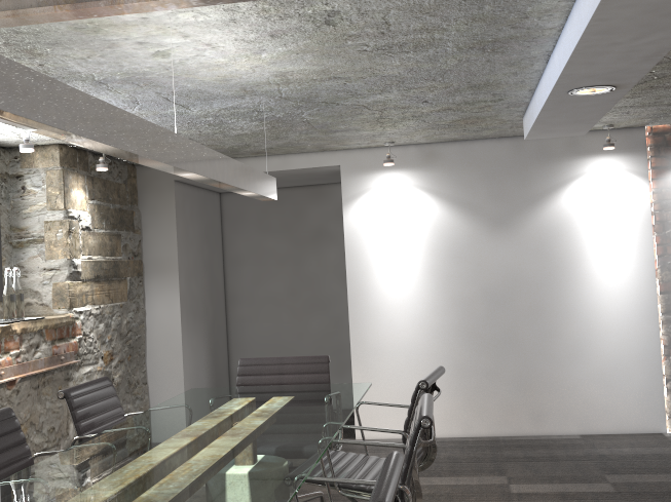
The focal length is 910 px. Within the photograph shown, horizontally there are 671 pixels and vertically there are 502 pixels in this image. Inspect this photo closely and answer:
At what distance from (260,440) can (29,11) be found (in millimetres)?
1554

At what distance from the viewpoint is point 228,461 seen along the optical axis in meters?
2.77

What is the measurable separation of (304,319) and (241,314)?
58 cm

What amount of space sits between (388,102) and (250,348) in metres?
3.90

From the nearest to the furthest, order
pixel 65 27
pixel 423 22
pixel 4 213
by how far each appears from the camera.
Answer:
pixel 65 27
pixel 423 22
pixel 4 213

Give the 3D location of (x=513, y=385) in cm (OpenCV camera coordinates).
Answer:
(127, 96, 661)

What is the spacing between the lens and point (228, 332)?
8.29 metres

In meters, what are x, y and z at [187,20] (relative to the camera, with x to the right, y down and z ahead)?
(-0.50, -0.79, 3.08)

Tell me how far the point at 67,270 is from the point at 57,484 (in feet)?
10.7

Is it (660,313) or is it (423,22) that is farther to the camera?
(660,313)

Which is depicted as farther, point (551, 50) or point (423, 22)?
point (551, 50)

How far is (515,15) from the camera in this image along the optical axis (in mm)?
3298

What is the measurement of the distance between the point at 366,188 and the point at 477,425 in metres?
1.90

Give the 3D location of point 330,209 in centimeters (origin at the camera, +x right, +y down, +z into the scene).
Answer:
(-5, -37, 817)

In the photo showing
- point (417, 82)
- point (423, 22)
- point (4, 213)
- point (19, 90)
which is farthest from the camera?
point (4, 213)

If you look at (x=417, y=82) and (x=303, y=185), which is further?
(x=303, y=185)

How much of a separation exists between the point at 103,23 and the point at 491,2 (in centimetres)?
132

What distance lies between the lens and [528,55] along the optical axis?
13.0 ft

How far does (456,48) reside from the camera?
3.75m

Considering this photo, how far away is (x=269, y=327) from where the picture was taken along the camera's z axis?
824cm

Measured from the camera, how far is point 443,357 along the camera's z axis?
21.9ft

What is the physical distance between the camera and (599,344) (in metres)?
6.53

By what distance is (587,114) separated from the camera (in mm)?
4860
